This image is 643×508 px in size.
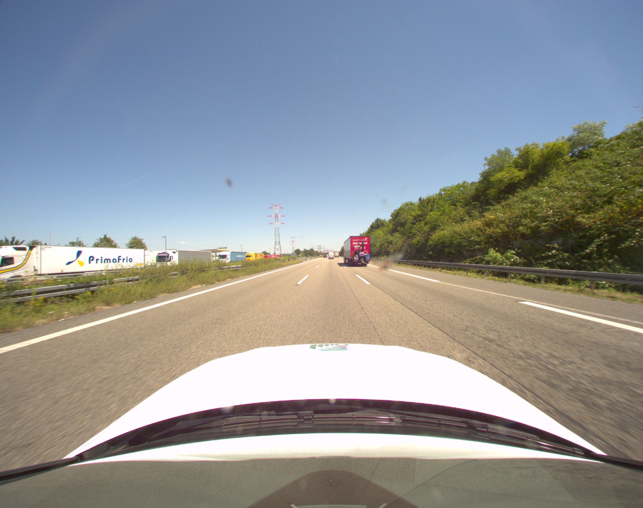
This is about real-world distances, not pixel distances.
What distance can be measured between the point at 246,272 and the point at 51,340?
15.2 metres

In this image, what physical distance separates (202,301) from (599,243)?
54.7 feet

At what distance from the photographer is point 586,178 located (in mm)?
14271

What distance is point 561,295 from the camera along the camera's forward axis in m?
8.25

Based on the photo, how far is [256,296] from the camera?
9273 millimetres

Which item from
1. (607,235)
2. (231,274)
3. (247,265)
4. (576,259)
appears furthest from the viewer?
(247,265)

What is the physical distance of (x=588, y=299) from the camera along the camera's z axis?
7510 mm

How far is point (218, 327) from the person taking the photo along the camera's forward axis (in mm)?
5238

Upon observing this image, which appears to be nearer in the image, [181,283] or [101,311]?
[101,311]

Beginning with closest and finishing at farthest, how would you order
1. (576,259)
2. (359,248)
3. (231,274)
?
(576,259) → (231,274) → (359,248)

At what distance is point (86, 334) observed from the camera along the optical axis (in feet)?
15.7

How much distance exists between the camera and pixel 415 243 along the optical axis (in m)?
34.0

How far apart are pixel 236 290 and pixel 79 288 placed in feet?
16.3

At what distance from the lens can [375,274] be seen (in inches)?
724

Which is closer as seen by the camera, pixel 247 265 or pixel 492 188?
pixel 247 265

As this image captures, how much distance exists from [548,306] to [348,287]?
22.5 feet

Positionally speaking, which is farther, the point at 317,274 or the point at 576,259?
the point at 317,274

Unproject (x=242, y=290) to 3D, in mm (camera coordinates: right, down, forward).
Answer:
(-3743, 1680, 10836)

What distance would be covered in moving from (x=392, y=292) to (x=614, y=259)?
9.76 meters

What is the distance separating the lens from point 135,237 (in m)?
54.7

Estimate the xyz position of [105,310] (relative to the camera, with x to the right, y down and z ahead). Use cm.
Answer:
(-646, 169, 704)

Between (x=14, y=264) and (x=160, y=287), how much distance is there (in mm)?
24672

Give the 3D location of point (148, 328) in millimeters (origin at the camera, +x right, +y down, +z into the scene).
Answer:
(-3868, 1632, 5258)
